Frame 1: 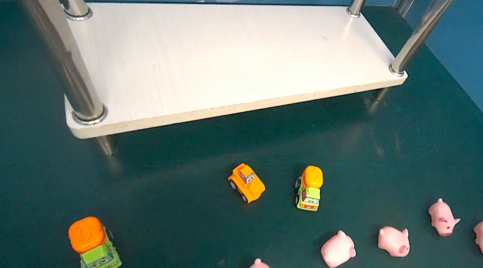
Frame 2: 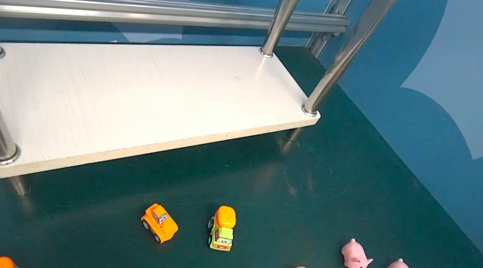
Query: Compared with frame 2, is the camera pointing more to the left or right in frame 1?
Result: left
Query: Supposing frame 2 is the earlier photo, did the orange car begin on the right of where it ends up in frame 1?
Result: no
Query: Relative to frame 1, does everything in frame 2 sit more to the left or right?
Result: left
